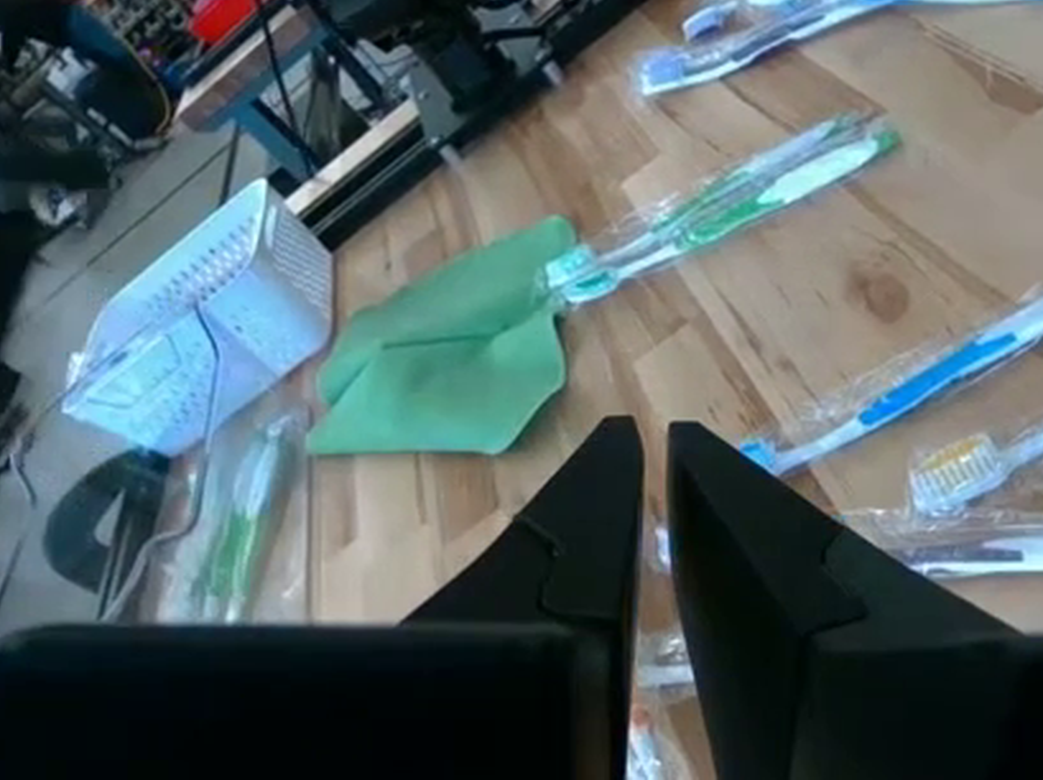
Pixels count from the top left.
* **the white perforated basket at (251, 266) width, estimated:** 208 millimetres.
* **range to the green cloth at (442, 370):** 464 millimetres.
